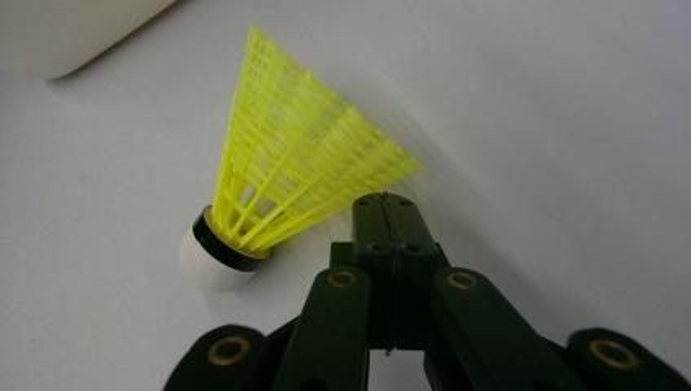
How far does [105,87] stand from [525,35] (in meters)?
0.209

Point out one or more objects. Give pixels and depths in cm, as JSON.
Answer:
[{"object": "yellow shuttlecock", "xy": [286, 163], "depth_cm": 9.4}]

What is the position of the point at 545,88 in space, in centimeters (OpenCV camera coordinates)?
(7.2, -3.8, 12.5)

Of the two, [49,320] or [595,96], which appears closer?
[595,96]

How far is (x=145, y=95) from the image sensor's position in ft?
0.595

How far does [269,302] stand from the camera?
0.124 m

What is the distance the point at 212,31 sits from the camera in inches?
7.26

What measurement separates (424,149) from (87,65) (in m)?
0.202

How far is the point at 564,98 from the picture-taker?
0.400 ft

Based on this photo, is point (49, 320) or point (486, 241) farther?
point (49, 320)

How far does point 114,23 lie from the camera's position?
0.181 metres

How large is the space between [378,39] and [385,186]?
77 mm

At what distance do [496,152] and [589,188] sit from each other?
30 millimetres

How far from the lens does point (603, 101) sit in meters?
0.118

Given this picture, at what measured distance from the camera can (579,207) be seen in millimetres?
108

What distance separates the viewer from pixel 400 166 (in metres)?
0.121

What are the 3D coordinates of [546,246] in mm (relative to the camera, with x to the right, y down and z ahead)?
(61, 15, 107)

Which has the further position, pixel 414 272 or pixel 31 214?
pixel 31 214
